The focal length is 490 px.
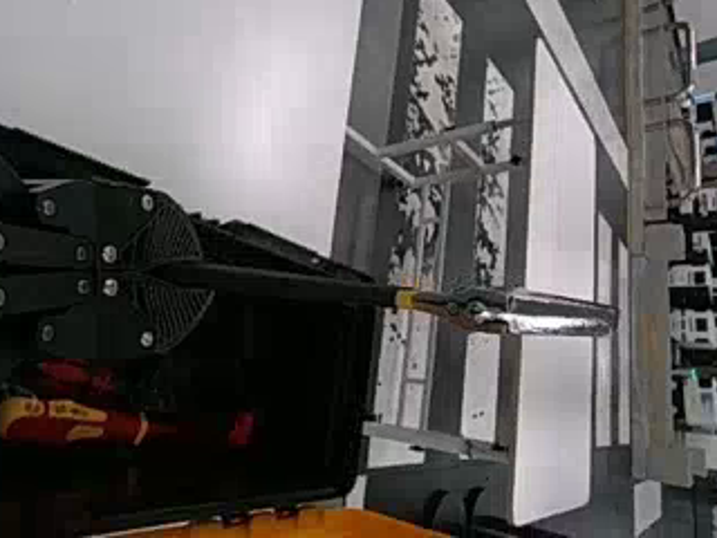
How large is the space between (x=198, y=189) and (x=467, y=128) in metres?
1.274

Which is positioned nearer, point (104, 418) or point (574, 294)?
point (104, 418)

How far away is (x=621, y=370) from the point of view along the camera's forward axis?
17.004ft

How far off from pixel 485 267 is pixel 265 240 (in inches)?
96.04

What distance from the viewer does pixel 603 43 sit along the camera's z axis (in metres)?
5.147

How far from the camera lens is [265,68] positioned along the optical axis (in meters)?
0.526

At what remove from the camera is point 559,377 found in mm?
1250

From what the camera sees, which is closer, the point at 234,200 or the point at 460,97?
the point at 234,200

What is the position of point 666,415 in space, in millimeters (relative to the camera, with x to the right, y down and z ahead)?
(3750, 1789, 5883)

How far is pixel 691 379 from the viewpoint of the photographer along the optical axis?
22.914 feet

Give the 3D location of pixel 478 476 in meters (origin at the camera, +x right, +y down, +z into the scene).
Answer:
(0.609, 1.056, 2.472)

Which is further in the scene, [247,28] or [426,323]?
[426,323]

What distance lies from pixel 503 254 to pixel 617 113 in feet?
12.283

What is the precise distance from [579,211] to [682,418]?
7.482 metres

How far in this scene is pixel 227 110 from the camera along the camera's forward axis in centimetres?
48.4

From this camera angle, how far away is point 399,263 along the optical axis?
6.645 ft

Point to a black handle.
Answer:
[382,292]

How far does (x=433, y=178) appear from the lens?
1897 mm

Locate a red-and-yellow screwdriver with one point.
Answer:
(101, 422)
